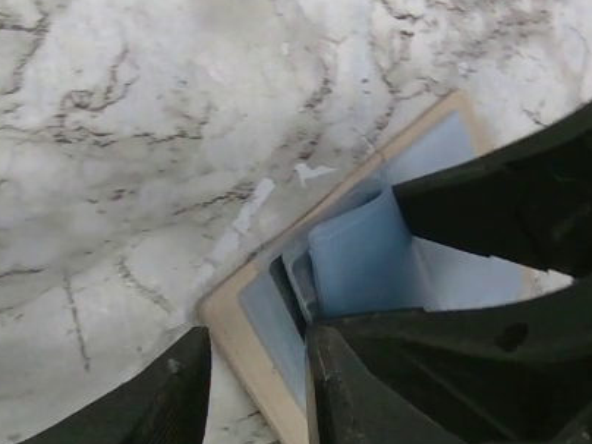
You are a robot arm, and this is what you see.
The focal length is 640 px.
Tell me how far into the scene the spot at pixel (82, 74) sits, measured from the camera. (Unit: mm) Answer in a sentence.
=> The camera is separated from the spot at pixel (82, 74) by 183 millimetres.
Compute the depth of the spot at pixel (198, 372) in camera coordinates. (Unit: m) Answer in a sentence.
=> The range from the camera to the spot at pixel (198, 372) is 0.125 metres.
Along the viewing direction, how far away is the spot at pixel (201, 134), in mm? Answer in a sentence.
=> From the lens, the spot at pixel (201, 134) is about 208 millimetres away.
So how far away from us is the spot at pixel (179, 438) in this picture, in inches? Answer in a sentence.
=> The z-distance from the camera to the spot at pixel (179, 438) is 4.0 inches.
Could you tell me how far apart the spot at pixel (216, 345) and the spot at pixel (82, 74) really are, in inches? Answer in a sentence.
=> The vector from the spot at pixel (216, 345) to the spot at pixel (82, 74) has a length of 3.8 inches.
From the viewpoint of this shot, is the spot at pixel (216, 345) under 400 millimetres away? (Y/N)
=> Y
